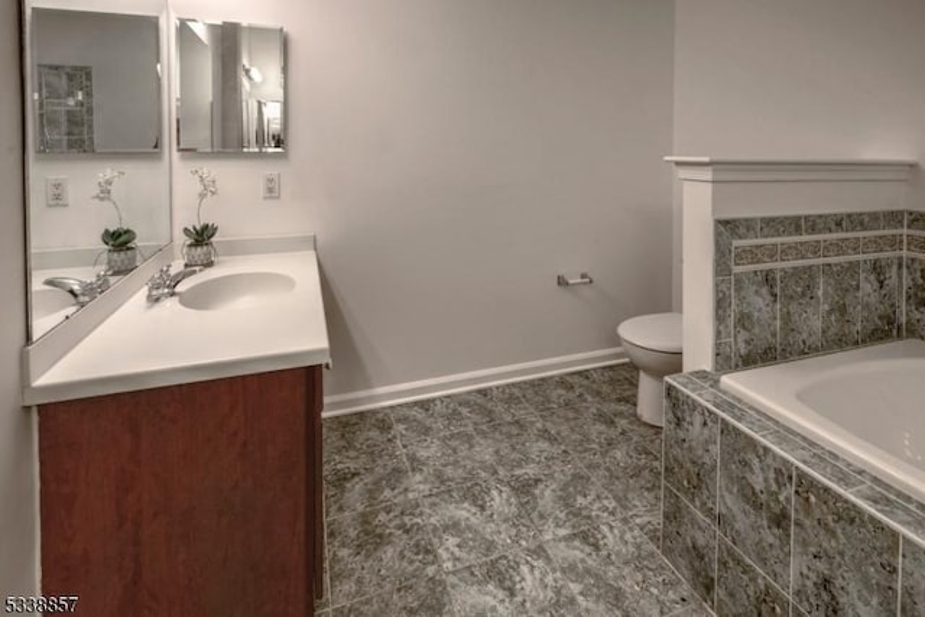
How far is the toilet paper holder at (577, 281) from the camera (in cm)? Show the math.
Endpoints: (556, 281), (593, 279)
True size ≈ 20.8 cm
Size in the image = sqrt((593 - 556)^2 + (281 - 279)^2) = 37 px
Focal length ≈ 500 px
Distance from the camera = focal length * true size / size in the image = 500 * 20.8 / 37 = 281.1 cm
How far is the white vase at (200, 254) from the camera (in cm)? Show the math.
Endpoints: (183, 254), (217, 254)
True size ≈ 13.2 cm
Size in the image = 217 - 183 = 34 px
Distance from the camera = focal length * true size / size in the image = 500 * 13.2 / 34 = 194.1 cm
